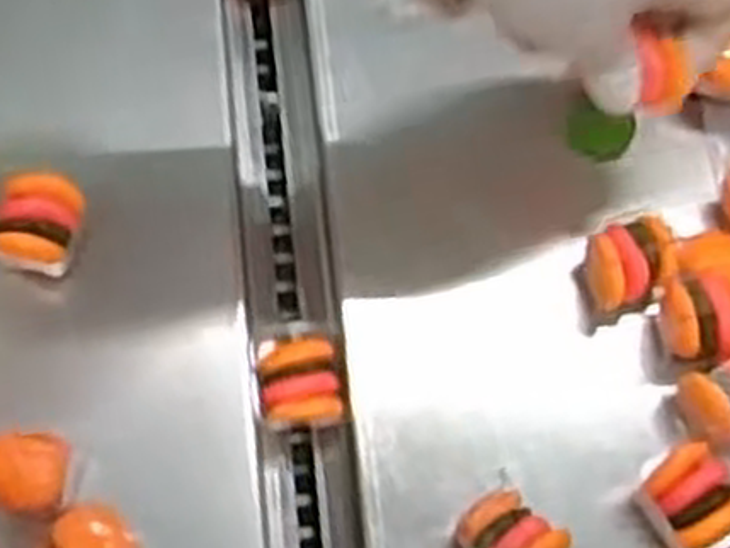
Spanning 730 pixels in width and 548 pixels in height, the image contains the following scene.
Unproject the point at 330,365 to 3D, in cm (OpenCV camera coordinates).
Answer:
(-1.3, 3.3, 50.4)

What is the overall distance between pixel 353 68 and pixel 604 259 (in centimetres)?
12.8

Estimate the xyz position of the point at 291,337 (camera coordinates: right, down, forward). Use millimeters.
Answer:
(-27, 24, 511)

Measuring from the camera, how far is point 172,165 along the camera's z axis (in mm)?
529

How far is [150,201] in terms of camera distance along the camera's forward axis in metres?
0.52

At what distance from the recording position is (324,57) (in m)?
0.55

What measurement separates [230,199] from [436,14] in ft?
0.39

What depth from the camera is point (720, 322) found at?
502 millimetres

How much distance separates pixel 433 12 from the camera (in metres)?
0.56

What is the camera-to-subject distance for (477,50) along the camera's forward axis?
55.9 cm

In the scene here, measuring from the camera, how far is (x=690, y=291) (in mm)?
500

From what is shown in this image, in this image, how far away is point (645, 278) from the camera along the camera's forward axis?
50.8 cm

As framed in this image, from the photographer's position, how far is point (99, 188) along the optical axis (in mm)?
526

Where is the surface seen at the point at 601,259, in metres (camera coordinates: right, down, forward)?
(0.086, -0.005, 0.508)

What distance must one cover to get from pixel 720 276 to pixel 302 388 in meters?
0.16
